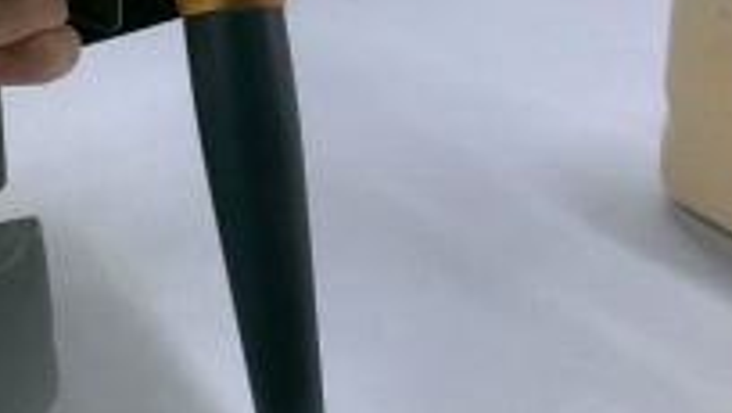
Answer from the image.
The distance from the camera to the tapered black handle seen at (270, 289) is 13.1 cm.
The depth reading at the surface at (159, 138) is 39.4 cm.
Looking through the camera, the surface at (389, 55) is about 44.0 cm away.
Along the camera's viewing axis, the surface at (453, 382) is 23.4 cm out.
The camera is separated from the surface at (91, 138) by 40.5 cm.
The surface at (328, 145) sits 36.4 cm from the camera.
